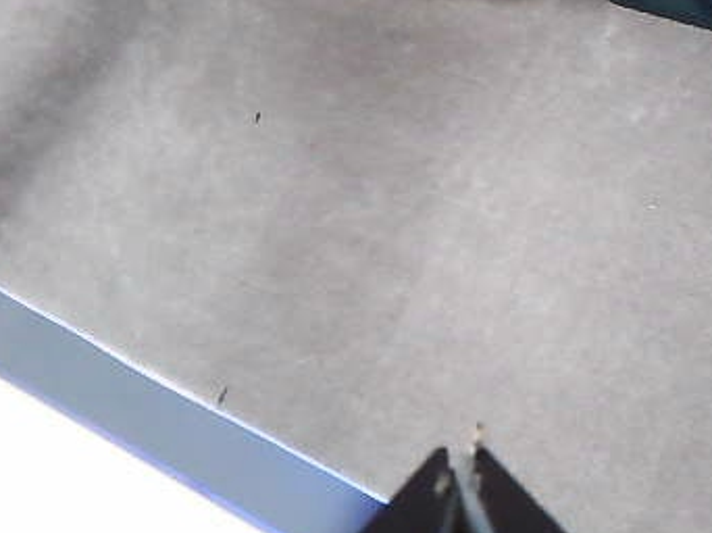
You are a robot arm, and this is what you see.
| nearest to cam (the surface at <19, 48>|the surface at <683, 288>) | the surface at <683, 288> |
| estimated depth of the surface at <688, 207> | 15.9 inches |
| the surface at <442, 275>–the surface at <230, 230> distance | 5.1 inches |
